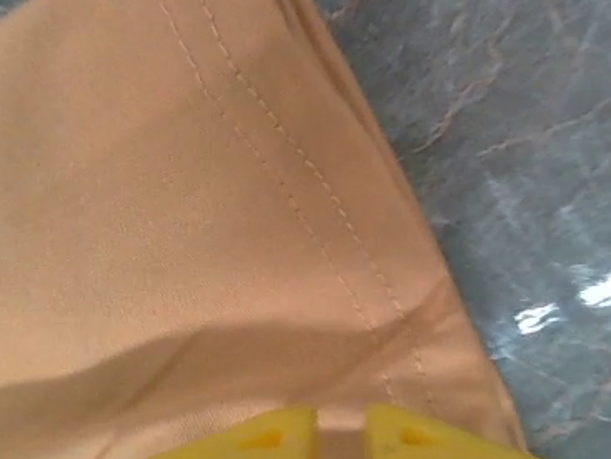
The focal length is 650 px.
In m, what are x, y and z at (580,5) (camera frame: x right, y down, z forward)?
(0.048, -0.039, 0.109)

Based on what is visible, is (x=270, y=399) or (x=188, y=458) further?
(x=270, y=399)

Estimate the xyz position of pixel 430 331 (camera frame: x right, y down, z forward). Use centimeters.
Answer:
(2.3, 1.9, 12.0)

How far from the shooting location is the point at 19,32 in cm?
11.2

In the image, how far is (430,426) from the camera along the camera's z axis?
83 millimetres

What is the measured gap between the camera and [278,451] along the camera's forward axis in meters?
0.08

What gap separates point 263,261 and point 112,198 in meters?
0.03

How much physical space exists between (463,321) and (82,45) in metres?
0.08

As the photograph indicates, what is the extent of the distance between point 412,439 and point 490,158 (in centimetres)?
5.7

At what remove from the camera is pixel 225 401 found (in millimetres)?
126

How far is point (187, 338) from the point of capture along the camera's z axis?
12.3 centimetres

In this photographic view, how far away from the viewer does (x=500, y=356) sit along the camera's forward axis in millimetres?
130

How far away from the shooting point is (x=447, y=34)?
112mm

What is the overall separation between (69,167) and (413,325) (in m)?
0.07

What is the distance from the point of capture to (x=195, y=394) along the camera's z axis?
12.6 cm

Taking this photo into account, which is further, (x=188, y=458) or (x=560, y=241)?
(x=560, y=241)

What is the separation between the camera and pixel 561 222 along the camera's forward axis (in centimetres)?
12.1

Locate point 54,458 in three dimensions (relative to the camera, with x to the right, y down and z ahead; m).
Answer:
(-0.049, 0.044, 0.132)

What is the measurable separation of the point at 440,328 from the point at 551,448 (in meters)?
0.04

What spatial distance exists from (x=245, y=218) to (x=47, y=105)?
0.04 m
